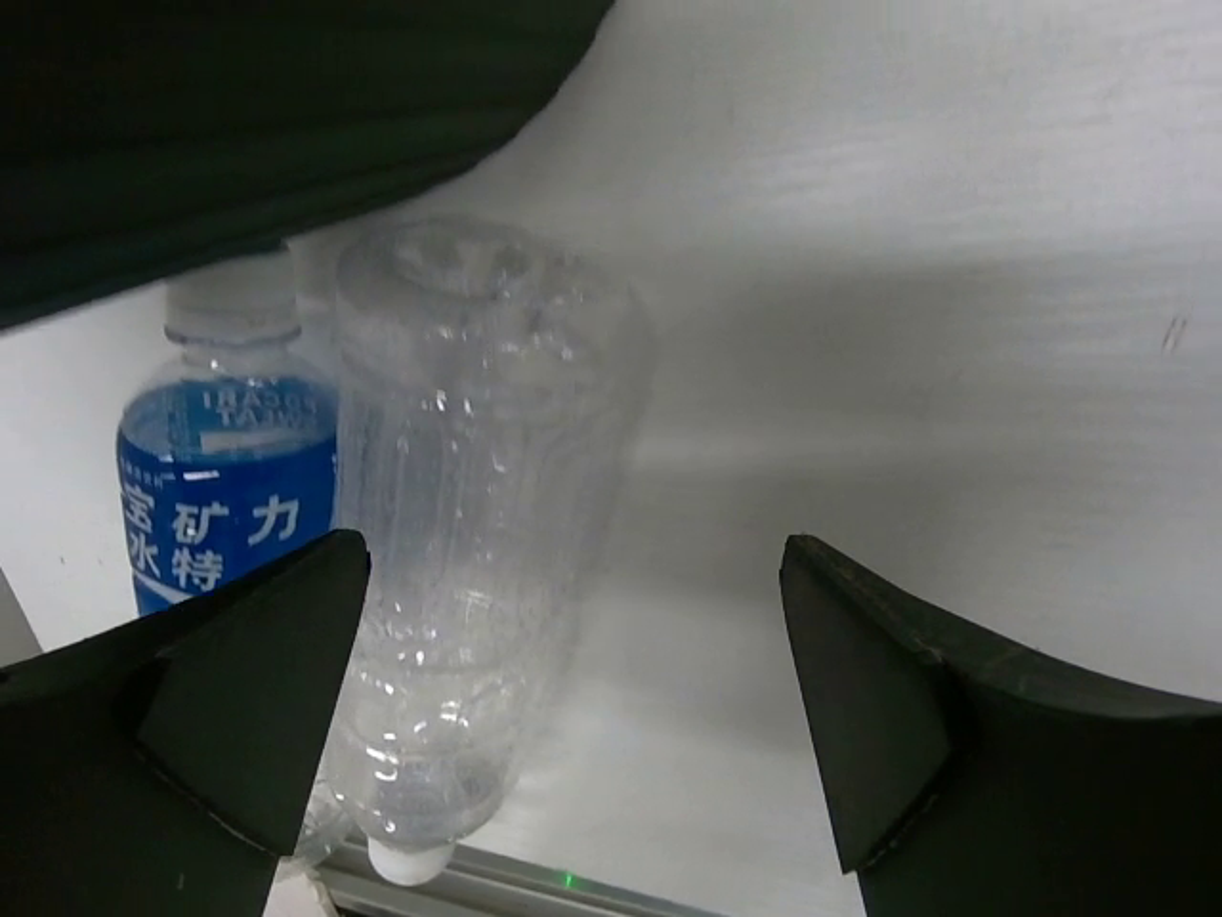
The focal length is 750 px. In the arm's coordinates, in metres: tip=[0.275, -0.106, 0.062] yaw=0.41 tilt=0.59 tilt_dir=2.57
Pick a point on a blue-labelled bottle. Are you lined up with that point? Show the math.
Blue-labelled bottle: pixel (226, 438)
Where the gripper would land: (648, 455)
Offset right in the picture: about -0.093 m
Offset up in the picture: about 0.010 m
Picture right, in the arm's axes = (cos(yaw), sin(yaw)) = (cos(0.41), sin(0.41)) = (0.917, 0.399)
Picture up, in the arm's axes = (-sin(yaw), cos(yaw)) = (-0.399, 0.917)
Move = offset right * picture right + offset up * picture up = -0.093 * (0.917, 0.399) + 0.010 * (-0.399, 0.917) = (-0.089, -0.028) m
New position = tip + move = (0.275, -0.106) + (-0.089, -0.028) = (0.186, -0.134) m
Length of the move = sqrt((-0.089)^2 + (-0.028)^2) = 0.093 m
Lined up (within 0.02 m)? 0.093 >= 0.02, so no
